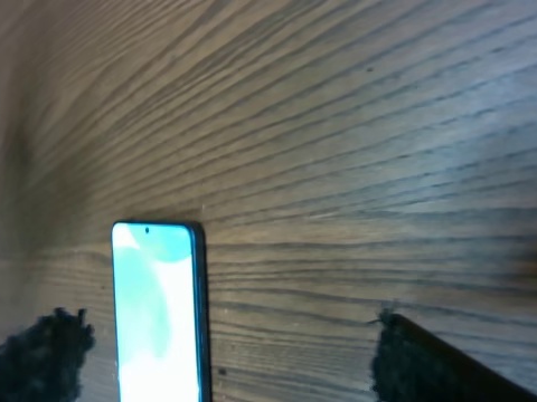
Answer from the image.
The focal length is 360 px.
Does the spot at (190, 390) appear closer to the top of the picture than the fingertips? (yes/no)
no
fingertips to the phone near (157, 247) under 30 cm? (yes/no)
yes
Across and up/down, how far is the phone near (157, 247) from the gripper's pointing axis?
left: 4.5 cm, down: 4.0 cm
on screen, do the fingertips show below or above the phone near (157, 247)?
below
